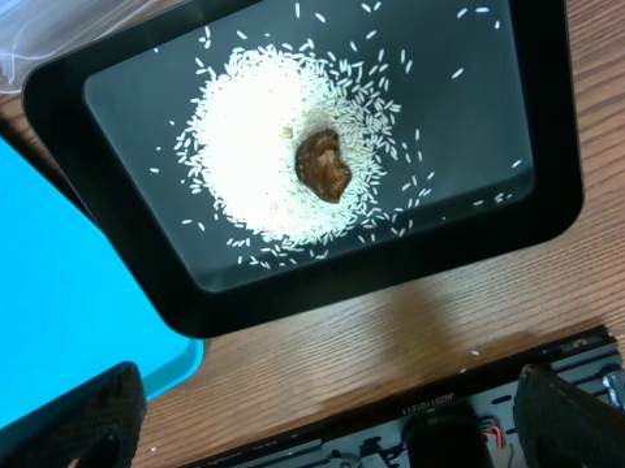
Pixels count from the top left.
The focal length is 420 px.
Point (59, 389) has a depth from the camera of 0.38 meters.
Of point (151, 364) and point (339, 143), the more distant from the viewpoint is point (151, 364).
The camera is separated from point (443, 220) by 0.29 meters.
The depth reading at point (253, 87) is 0.25 meters.
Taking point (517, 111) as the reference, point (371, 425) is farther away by 0.11 meters.
